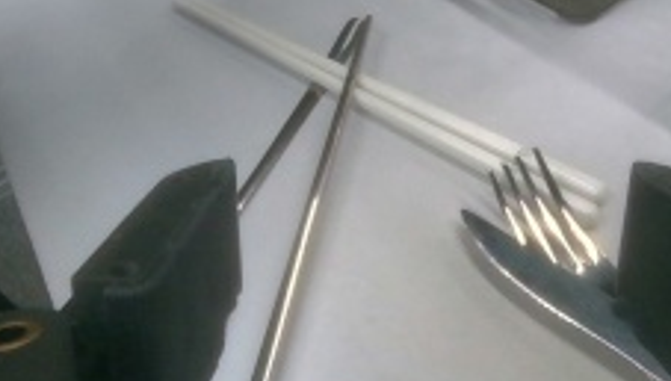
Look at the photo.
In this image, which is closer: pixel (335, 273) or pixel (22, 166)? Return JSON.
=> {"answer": "pixel (335, 273)"}
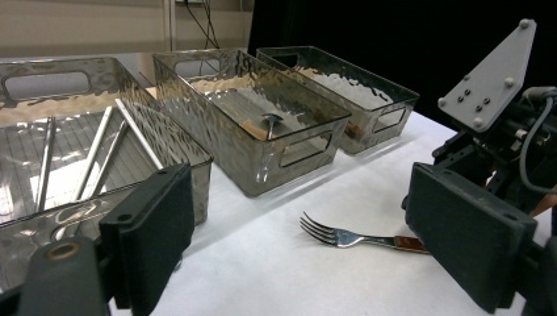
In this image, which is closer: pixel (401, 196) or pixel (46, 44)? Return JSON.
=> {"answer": "pixel (401, 196)"}
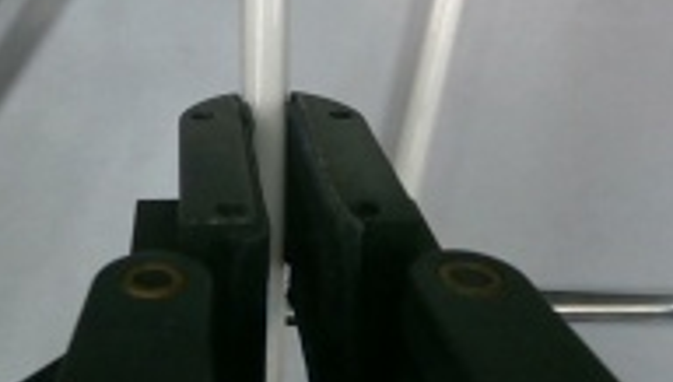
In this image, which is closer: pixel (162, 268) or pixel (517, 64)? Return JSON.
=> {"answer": "pixel (162, 268)"}
